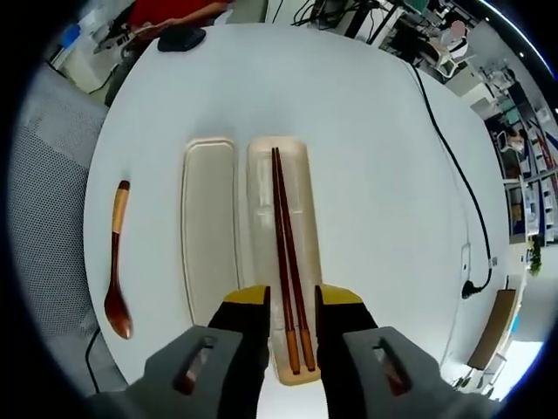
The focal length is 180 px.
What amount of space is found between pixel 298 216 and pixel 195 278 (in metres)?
0.111

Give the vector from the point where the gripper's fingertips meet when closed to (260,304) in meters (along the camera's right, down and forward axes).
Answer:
(-0.026, -0.003, -0.042)

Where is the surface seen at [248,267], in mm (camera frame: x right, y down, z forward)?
(-35, 56, 153)

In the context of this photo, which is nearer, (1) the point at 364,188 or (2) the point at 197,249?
(2) the point at 197,249

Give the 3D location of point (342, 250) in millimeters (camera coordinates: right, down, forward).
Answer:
(54, 46, 172)

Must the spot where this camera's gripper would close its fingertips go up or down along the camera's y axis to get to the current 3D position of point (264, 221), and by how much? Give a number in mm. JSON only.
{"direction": "up", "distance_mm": 41}

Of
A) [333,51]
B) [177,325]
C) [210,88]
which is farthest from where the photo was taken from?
[333,51]

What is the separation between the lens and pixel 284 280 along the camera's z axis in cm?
15.0

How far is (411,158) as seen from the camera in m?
0.216

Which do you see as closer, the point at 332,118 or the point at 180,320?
the point at 180,320

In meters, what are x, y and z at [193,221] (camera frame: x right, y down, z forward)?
(-0.085, 0.015, 0.152)

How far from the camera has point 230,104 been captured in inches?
7.11

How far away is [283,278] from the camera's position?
0.150 metres

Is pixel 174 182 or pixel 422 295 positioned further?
pixel 422 295

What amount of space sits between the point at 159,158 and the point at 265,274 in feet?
0.523

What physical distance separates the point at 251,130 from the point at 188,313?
195 mm

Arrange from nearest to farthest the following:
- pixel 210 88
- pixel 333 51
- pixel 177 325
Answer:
pixel 177 325 < pixel 210 88 < pixel 333 51

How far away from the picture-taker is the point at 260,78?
0.195m

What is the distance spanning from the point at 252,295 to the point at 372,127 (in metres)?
0.233

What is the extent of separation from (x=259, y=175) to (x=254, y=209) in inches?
1.25

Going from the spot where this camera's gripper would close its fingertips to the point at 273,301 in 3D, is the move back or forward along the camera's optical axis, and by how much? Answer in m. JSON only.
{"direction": "forward", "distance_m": 0.019}

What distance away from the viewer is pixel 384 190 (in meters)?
0.194

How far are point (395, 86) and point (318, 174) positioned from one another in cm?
26.2

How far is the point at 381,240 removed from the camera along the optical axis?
18.2cm

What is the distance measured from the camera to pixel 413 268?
0.607 feet

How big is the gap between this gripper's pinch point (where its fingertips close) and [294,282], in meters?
0.028

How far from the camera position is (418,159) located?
0.718 ft
